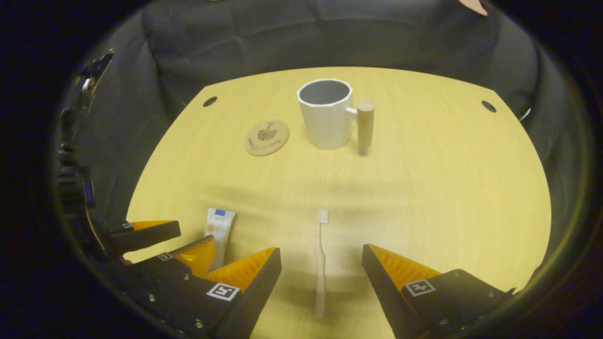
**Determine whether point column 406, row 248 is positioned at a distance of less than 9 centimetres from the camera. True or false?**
false

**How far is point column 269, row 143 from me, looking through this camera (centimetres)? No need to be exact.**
The camera is 34 centimetres from point column 269, row 143.

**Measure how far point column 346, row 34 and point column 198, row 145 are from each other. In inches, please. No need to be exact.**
They're about 22 inches apart.

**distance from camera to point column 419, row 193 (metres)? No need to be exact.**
The depth is 0.22 metres.

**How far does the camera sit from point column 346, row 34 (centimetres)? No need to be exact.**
The depth is 38 centimetres.

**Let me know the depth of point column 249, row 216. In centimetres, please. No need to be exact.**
It's 27 centimetres away.

